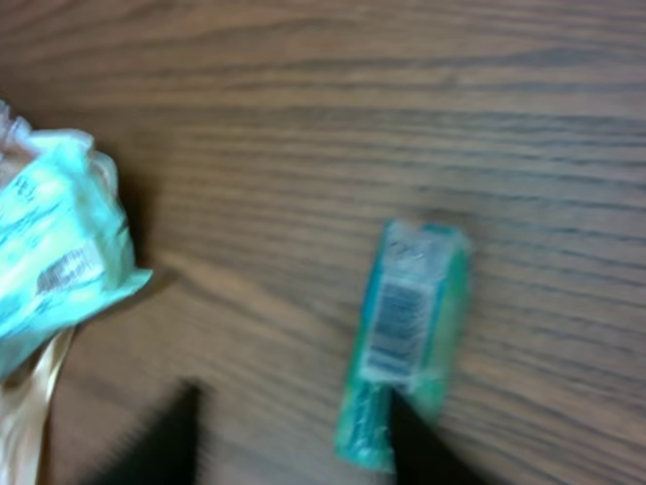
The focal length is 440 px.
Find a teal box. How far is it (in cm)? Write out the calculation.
Pixel: (415, 302)
Edge pixels: (357, 335), (452, 356)
Size in pixels = √((452 - 357)² + (356 - 335)²) = 97 px
Actual size ≈ 2.9 cm
Depth = focal length × actual size / size in pixels = 440 × 2.9 / 97 = 13.2 cm
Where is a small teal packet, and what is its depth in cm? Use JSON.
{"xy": [35, 268], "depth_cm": 18.1}
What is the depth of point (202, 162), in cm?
20.5
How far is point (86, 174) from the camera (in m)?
0.20
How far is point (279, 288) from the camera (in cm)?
19.1
